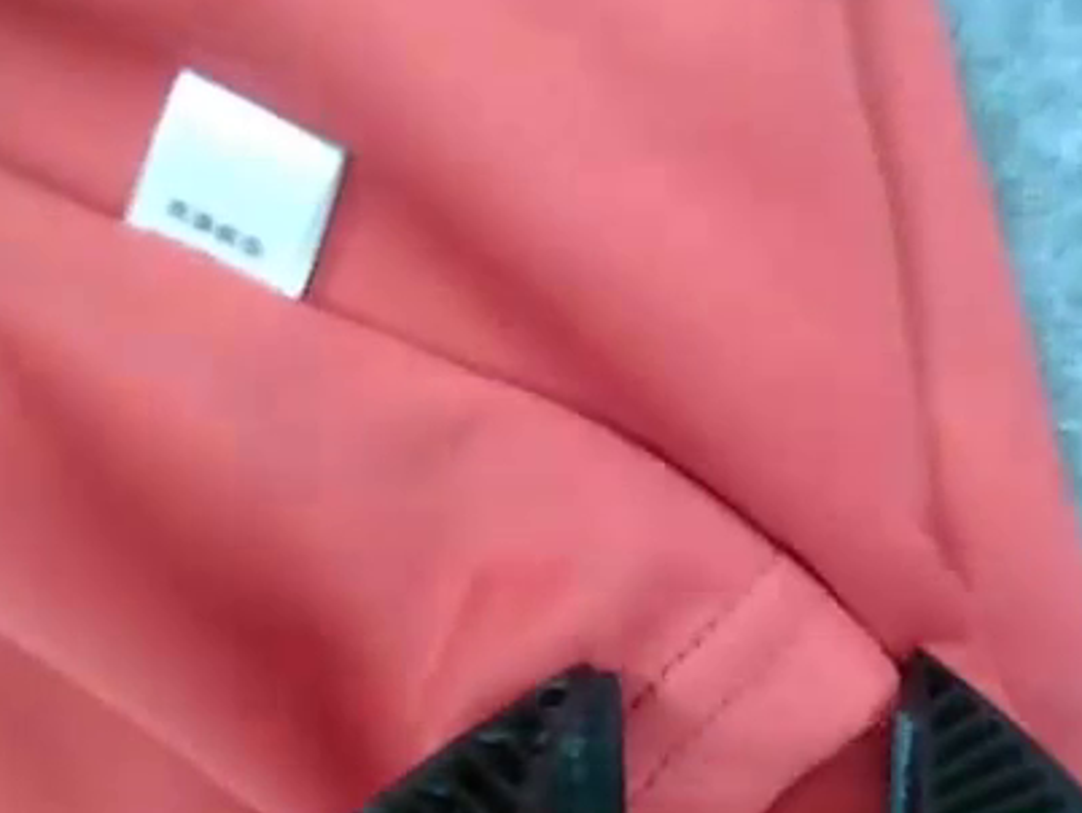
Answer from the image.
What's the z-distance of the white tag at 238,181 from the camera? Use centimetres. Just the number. 12.4
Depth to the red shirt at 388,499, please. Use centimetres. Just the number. 13.2
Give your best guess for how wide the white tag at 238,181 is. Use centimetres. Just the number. 1.9
